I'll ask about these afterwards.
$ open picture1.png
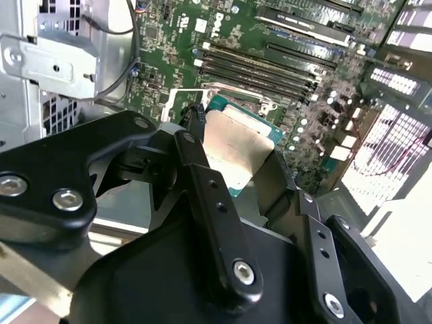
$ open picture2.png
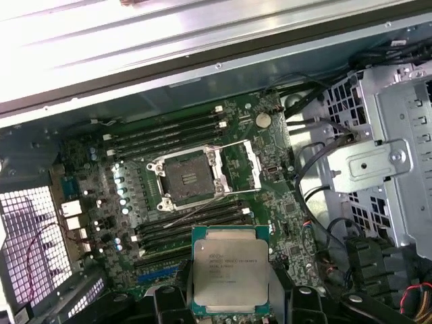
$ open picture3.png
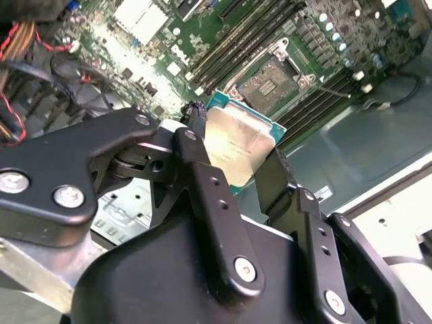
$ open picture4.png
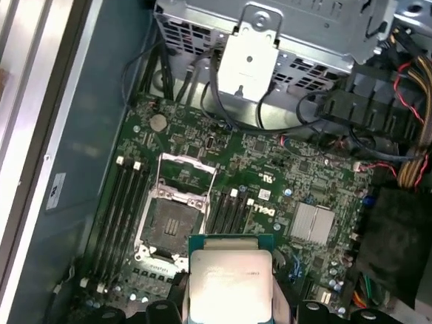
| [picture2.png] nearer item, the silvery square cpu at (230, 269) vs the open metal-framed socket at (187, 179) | The silvery square cpu |
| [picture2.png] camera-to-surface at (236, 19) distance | 15 inches |
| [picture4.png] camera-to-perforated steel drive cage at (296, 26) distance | 11 inches |
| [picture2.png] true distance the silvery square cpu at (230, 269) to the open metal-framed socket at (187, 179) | 8 inches |
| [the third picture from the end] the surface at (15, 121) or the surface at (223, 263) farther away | The surface at (15, 121) |
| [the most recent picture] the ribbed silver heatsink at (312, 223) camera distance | 14 inches |
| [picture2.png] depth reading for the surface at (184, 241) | 14 inches |
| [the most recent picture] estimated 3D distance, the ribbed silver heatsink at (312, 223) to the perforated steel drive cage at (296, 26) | 8 inches |
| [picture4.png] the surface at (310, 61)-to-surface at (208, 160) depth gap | 3 inches |
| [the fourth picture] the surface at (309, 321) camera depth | 4 inches |
